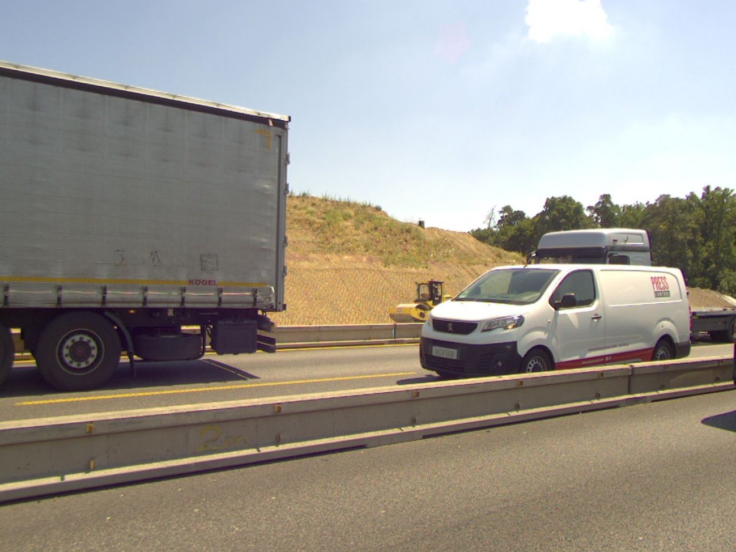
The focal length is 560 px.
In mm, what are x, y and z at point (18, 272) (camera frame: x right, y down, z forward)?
(-4344, -40, 6604)

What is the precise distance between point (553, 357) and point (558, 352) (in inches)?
7.6

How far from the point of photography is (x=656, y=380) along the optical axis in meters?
8.15

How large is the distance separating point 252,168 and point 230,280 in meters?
1.67

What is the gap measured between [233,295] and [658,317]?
7124 millimetres

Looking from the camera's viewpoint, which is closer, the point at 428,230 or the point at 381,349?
the point at 381,349

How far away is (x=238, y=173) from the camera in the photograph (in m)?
8.28

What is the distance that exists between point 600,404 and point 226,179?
5.91 meters

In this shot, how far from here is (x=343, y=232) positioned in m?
57.6

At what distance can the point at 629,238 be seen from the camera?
1498 cm

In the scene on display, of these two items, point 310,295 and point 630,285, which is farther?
point 630,285

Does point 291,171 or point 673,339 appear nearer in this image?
point 291,171

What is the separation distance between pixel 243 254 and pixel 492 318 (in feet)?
12.6

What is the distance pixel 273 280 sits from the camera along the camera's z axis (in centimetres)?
867

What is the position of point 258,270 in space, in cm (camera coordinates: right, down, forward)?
(-170, -8, 850)

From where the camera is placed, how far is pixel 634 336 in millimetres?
9494

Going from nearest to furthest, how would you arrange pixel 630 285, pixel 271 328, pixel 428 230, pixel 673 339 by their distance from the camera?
pixel 271 328 → pixel 630 285 → pixel 673 339 → pixel 428 230

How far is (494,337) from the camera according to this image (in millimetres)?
8365

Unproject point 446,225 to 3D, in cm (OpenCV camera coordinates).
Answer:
(963, -601, 7063)

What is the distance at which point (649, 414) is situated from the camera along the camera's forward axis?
6.86 meters

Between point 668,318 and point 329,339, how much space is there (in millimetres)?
6914

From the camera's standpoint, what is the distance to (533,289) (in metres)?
10.6

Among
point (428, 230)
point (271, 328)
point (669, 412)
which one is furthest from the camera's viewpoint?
point (428, 230)
